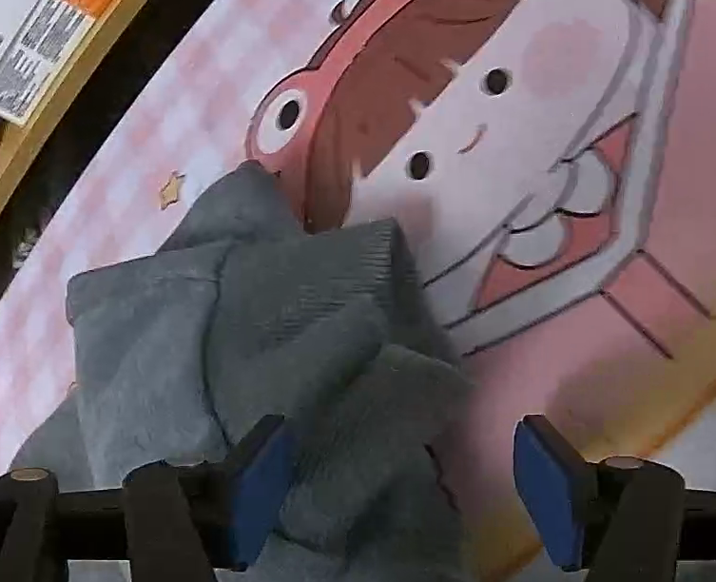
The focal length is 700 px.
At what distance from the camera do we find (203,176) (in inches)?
12.41

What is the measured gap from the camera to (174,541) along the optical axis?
75 mm

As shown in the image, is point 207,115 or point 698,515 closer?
point 698,515

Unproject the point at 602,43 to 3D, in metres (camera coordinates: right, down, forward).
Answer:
(0.072, -0.073, 0.193)

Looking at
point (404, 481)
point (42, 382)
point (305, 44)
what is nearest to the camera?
point (404, 481)

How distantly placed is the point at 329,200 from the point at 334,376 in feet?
0.353

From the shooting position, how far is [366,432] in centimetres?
15.0

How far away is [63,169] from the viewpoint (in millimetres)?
487

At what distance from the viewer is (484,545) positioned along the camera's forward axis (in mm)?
167

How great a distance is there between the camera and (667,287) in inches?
6.24

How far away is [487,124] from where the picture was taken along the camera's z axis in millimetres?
213

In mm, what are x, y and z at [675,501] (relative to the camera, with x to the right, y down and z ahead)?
(39, 27, 80)

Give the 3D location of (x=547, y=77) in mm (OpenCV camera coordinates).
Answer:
(57, -64, 203)

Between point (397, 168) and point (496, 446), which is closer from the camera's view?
point (496, 446)

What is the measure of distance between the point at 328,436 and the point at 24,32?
13.85 inches

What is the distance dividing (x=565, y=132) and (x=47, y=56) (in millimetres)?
337

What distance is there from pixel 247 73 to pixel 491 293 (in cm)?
18.7

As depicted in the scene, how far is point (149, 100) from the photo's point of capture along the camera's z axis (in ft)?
1.271

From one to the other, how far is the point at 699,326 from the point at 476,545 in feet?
0.250

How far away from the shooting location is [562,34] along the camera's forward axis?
20.4cm

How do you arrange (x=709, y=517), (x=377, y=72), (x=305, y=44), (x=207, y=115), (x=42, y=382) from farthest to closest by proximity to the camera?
(x=42, y=382)
(x=207, y=115)
(x=305, y=44)
(x=377, y=72)
(x=709, y=517)

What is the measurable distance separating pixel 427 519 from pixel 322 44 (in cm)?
21.1

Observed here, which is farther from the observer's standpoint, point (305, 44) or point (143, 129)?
point (143, 129)
